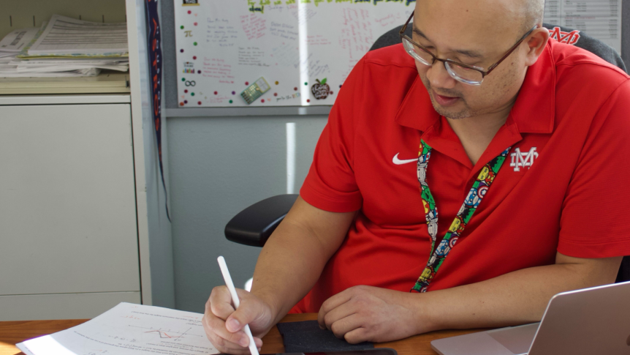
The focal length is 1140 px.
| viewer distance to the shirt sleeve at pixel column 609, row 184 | 1.57m |
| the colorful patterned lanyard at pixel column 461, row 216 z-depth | 1.62m |
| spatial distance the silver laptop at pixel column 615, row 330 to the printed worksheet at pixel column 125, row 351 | 0.60m |
